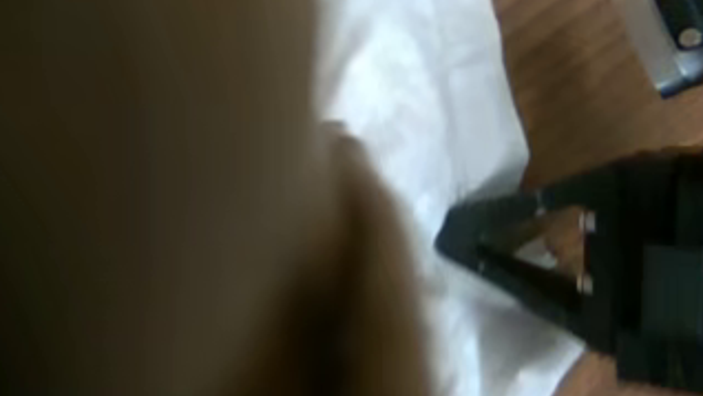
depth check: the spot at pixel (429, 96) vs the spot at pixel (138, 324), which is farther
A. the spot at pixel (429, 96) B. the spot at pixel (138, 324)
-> A.
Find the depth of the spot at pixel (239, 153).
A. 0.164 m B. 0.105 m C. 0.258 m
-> C.
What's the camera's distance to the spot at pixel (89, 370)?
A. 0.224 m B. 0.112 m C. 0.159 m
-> A.
